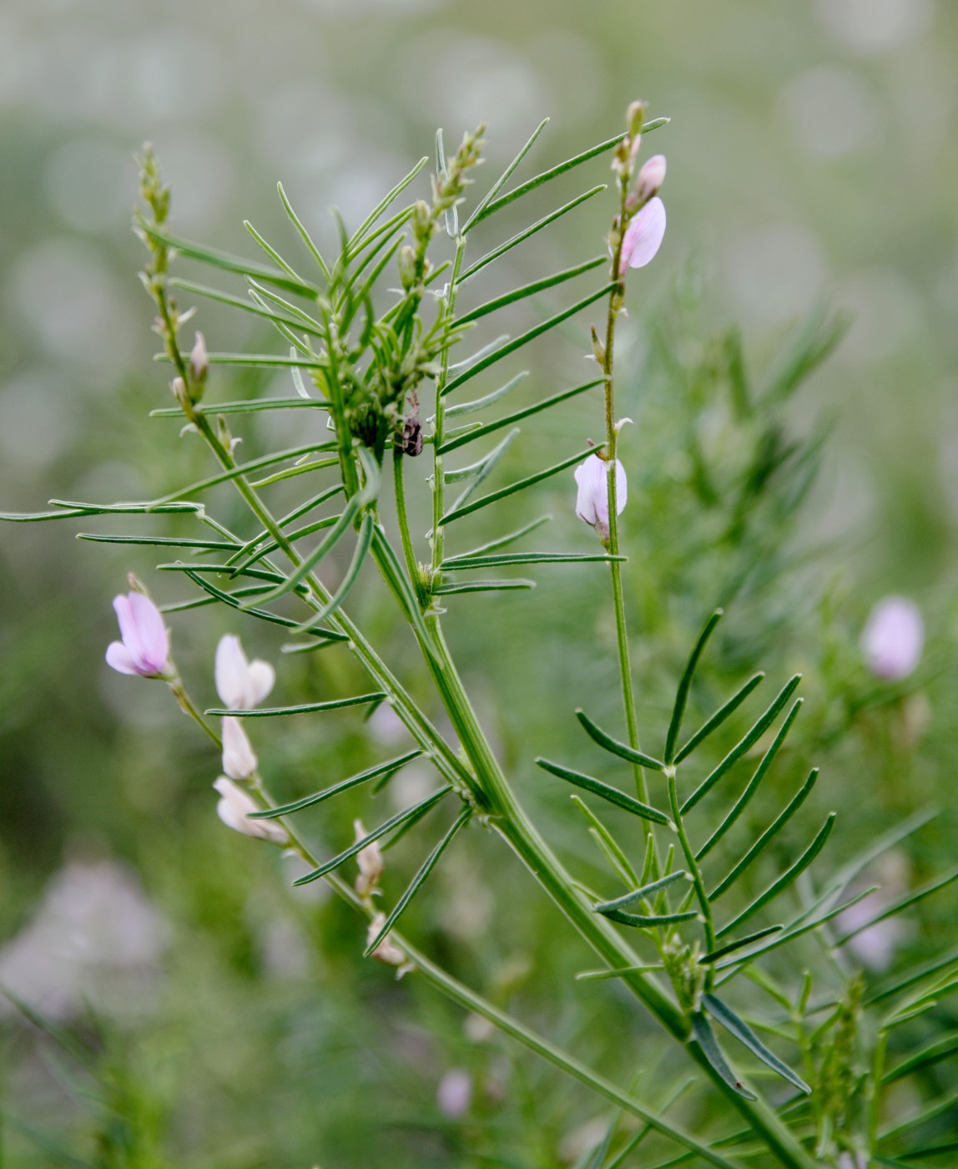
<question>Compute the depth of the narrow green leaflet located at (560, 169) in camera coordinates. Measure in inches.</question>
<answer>6.5</answer>
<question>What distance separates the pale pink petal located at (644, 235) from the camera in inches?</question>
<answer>6.6</answer>
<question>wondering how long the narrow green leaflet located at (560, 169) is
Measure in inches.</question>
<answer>1.0</answer>
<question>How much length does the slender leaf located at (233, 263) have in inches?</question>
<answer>0.7</answer>
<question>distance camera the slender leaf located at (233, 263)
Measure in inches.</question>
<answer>5.6</answer>
